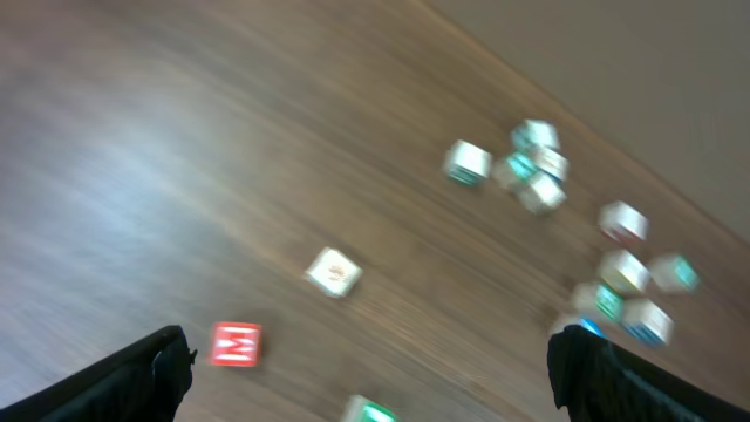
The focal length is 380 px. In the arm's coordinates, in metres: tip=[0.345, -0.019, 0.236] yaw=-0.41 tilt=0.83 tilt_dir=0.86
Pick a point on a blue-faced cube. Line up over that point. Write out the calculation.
Blue-faced cube: pixel (466, 158)
Where the gripper would land: (283, 340)
Gap right in the image ≈ 0.169 m
Gap up in the image ≈ 0.180 m
Image right, in the arm's axes = (cos(yaw), sin(yaw)) = (cos(-0.41), sin(-0.41)) = (0.917, -0.399)
Image up, in the arm's axes = (-sin(yaw), cos(yaw)) = (0.399, 0.917)
Move = gap right · image right + gap up · image up = 0.169 · (0.917, -0.399) + 0.180 · (0.399, 0.917) = (0.227, 0.098) m
Target = tip + move = (0.345, -0.019) + (0.227, 0.098) = (0.572, 0.079) m
Length of the move = √(0.227² + 0.098²) = 0.247 m
Lined up already (within 0.02 m)? 0.247 ≥ 0.02, so no
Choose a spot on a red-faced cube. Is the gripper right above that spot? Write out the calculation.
Red-faced cube: pixel (236, 340)
Where the gripper would land: (283, 340)
Gap right in the image ≈ -0.038 m
Gap up in the image ≈ 0.000 m
Image right, in the arm's axes = (cos(yaw), sin(yaw)) = (cos(-0.41), sin(-0.41)) = (0.917, -0.399)
Image up, in the arm's axes = (-sin(yaw), cos(yaw)) = (0.399, 0.917)
Move = gap right · image right + gap up · image up = -0.038 · (0.917, -0.399) + 0.000 · (0.399, 0.917) = (-0.035, 0.015) m
Target = tip + move = (0.345, -0.019) + (-0.035, 0.015) = (0.310, -0.004) m
Length of the move = √((-0.035)² + 0.015²) = 0.038 m
Lined up (within 0.02 m)? 0.038 ≥ 0.02, so no
